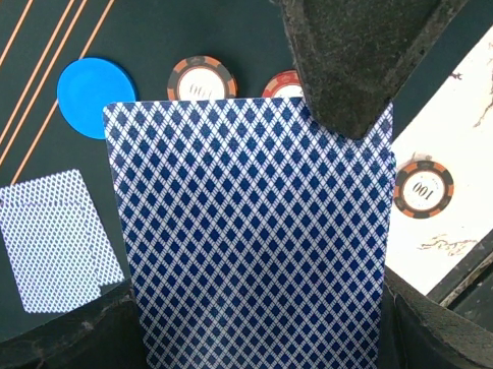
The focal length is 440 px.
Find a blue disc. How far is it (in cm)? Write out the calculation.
Location: (95, 84)
Endpoints: (68, 123), (115, 65)
Size in the image = sqrt((115 - 68)**2 + (123 - 65)**2) = 75 px
True size ~ 4.9 cm
Depth = focal length * true size / size in the image = 440 * 4.9 / 75 = 28.7 cm
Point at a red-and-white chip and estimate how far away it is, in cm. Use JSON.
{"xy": [283, 86], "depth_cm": 26.6}
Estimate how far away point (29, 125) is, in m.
0.288
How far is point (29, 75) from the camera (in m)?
0.277
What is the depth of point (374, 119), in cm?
8.9
